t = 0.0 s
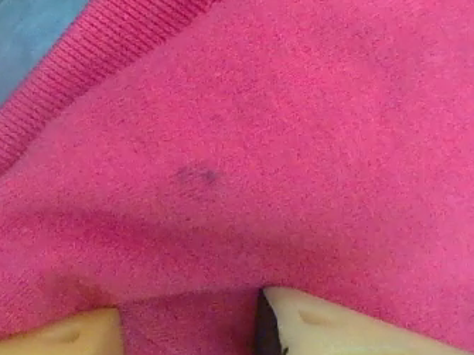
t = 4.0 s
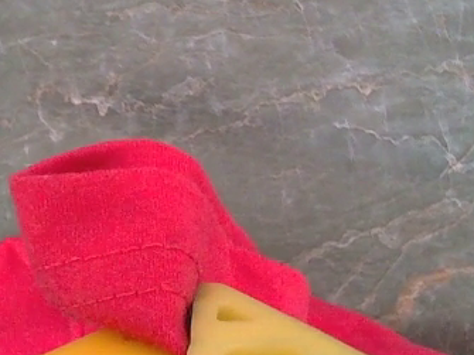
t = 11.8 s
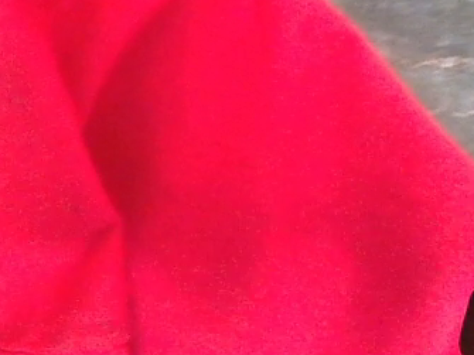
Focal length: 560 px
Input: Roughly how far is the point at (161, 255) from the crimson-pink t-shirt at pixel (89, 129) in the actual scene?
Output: approx 28 mm
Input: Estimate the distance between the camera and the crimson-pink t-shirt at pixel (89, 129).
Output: It's about 103 mm away.
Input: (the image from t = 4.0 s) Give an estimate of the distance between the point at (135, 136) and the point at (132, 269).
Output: Roughly 184 mm.
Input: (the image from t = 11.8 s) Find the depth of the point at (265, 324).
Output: It's 113 mm away.
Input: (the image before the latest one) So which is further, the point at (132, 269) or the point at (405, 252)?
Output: That would be the point at (405, 252).
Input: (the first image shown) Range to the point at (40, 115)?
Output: Around 85 mm.
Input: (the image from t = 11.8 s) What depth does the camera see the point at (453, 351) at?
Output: Roughly 117 mm.
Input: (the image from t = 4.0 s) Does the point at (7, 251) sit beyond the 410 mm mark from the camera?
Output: No
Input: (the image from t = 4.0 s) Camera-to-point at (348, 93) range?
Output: The point at (348, 93) sits about 269 mm away.
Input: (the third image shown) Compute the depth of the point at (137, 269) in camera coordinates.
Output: It's about 109 mm away.
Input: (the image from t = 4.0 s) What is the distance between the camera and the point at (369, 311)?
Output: It's about 258 mm away.
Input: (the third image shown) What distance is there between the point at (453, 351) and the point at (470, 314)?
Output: roughly 22 mm
